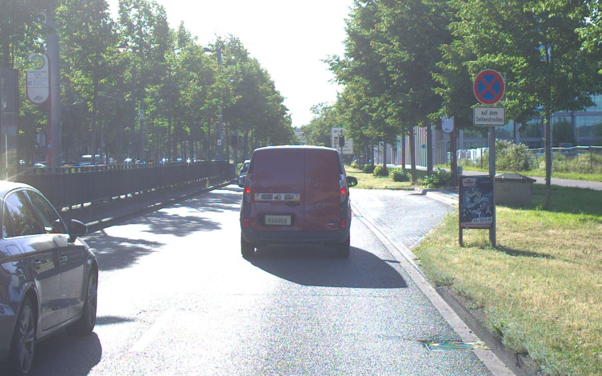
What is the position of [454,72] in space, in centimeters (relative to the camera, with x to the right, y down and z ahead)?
(638, -476, 5307)

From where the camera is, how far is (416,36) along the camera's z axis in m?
51.8

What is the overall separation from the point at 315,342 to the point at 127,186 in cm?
2416

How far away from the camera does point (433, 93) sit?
172ft

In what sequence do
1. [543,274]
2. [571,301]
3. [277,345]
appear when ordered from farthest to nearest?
[543,274]
[571,301]
[277,345]

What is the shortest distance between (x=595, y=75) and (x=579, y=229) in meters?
7.61

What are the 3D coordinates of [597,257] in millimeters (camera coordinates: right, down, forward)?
(4333, 1010, 18701)

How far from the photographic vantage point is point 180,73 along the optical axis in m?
52.4

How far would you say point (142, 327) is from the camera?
1189 cm

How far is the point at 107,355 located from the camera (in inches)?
404

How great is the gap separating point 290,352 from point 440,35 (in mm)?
42565

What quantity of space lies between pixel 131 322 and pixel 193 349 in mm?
1626

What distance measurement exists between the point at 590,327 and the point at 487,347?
1041mm

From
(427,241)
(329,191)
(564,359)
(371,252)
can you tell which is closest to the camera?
(564,359)

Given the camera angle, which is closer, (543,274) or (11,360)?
(11,360)

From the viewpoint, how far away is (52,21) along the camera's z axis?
24291 millimetres

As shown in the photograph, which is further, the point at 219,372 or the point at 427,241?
the point at 427,241

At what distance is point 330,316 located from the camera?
1289 centimetres

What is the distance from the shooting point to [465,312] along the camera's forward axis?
13377 millimetres

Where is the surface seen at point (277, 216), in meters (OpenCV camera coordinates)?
(-0.36, 0.43, 19.31)

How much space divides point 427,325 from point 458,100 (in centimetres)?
3261

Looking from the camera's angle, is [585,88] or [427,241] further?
[585,88]

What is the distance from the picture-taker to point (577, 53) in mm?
28143
